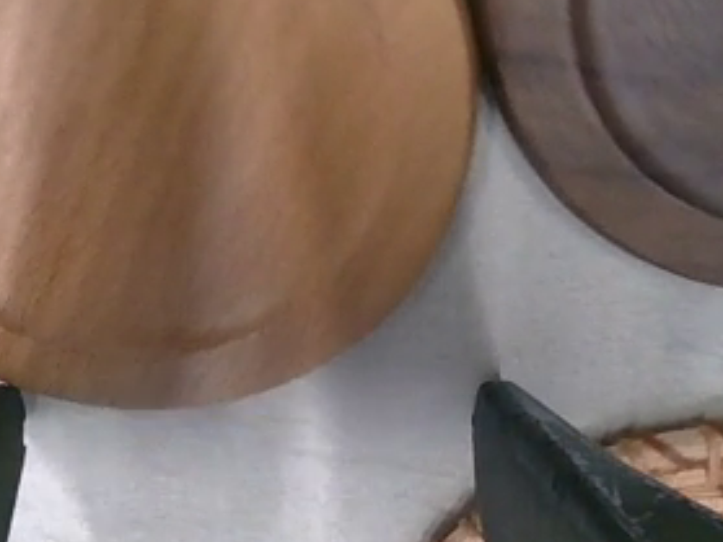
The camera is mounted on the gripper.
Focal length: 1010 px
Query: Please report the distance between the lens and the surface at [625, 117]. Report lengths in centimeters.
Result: Looks like 12 centimeters.
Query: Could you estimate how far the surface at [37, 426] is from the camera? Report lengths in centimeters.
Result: It's roughly 15 centimeters from the lens.
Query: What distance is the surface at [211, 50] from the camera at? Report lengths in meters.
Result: Roughly 0.12 meters from the viewpoint.
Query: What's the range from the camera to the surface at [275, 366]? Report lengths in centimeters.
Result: The surface at [275, 366] sits about 14 centimeters away.
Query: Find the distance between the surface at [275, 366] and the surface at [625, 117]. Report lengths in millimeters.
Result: Just about 57 millimeters.
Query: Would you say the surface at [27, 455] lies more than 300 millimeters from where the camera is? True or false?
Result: False
